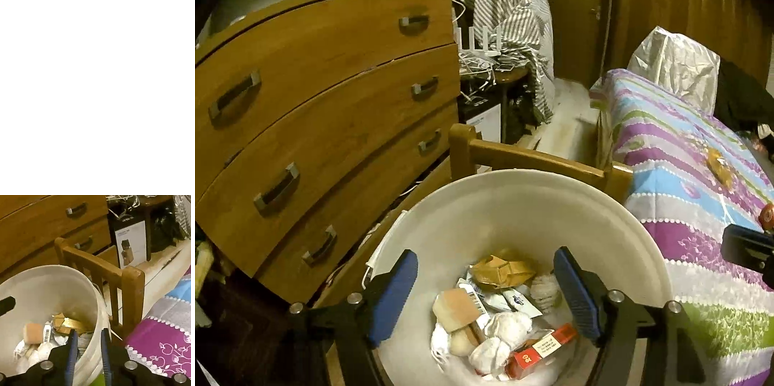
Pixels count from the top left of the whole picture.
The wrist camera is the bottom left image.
How far from the camera would you say the spot at (8, 283) is?
A. 19.3 inches B. 54.3 inches C. 32.4 inches D. 11.5 inches

D. 11.5 inches

Tell me the distance between the camera and the sponge at (33, 332).
A. 13.1 inches B. 52.6 inches C. 26.3 inches D. 6.6 inches

A. 13.1 inches

Compare the spot at (39, 313) with the spot at (24, 244): which one is closer to the camera?
A. the spot at (24, 244) B. the spot at (39, 313)

B. the spot at (39, 313)

